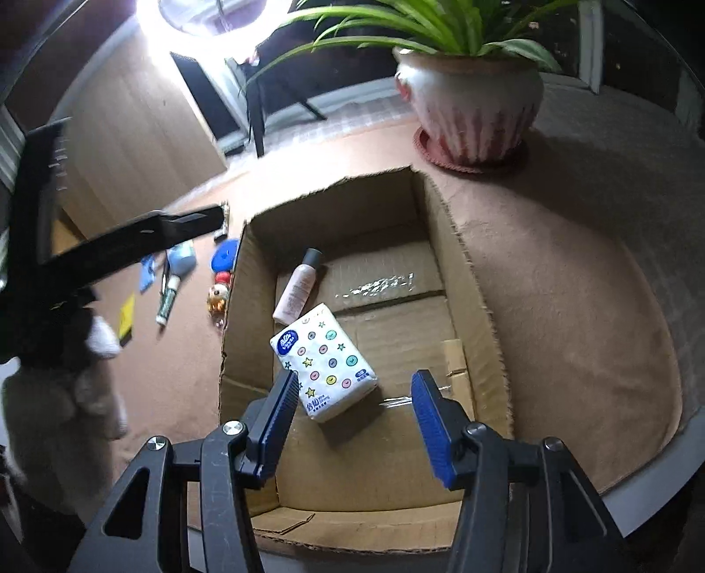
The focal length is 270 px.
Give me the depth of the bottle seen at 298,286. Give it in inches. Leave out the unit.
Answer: 9
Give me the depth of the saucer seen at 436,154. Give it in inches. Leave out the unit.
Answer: 11
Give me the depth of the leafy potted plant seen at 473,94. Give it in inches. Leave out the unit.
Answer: 6
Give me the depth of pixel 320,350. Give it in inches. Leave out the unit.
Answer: 7
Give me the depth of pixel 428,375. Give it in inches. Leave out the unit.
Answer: 4
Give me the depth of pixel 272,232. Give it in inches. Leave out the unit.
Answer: 10
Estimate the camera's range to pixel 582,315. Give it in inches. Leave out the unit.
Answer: 7
